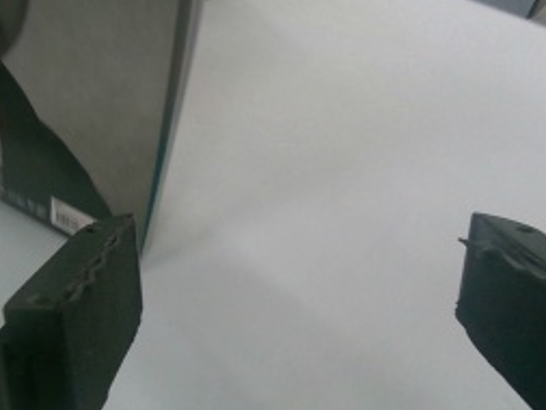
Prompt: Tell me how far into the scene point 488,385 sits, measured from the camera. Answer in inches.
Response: 7.6 in.

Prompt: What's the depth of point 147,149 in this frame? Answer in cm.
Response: 17.8 cm or so.

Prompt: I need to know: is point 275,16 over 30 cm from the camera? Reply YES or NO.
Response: YES

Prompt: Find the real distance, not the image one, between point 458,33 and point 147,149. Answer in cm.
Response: 28.1 cm

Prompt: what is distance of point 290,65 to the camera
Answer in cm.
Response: Maybe 32.6 cm.

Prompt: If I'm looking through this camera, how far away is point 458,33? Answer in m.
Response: Looks like 0.358 m.

